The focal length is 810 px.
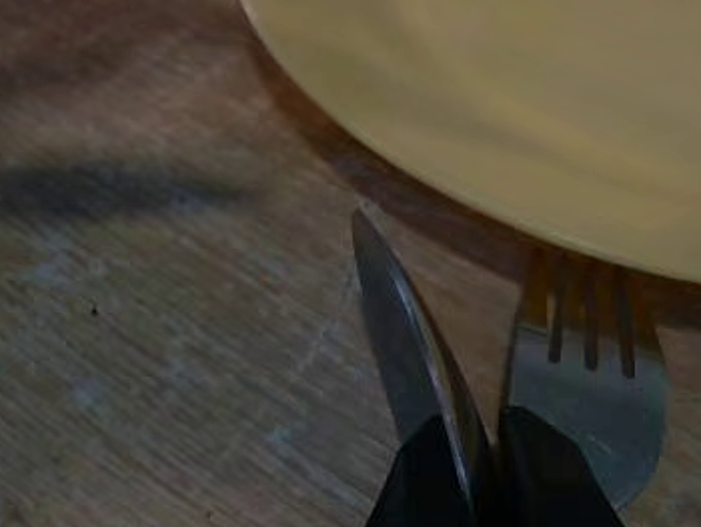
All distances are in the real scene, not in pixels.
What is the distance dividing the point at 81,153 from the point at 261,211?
1.46 inches

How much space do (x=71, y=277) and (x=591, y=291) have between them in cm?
8.8

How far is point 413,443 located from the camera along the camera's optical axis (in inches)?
3.53

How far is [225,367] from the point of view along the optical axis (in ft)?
0.422

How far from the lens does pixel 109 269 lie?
14.1 centimetres

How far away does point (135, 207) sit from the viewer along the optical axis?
0.493 feet

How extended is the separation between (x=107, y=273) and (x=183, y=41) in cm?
6.6

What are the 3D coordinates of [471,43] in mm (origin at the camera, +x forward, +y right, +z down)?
(173, 25, -46)

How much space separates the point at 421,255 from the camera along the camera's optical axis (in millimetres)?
146

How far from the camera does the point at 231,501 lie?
0.114 meters

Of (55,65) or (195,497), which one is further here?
(55,65)

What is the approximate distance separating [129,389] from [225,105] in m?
0.069

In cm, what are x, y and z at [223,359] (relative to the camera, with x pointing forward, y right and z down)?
(13.0, -2.0, 1.5)

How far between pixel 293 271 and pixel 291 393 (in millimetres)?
25

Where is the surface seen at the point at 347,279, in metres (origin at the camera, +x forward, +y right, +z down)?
(0.142, 0.000, 0.003)

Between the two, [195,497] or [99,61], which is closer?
[195,497]

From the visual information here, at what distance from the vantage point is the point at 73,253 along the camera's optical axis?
0.143 metres

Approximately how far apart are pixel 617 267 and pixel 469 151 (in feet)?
0.106

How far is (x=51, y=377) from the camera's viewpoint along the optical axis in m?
0.126

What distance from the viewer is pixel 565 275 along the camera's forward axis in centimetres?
13.7
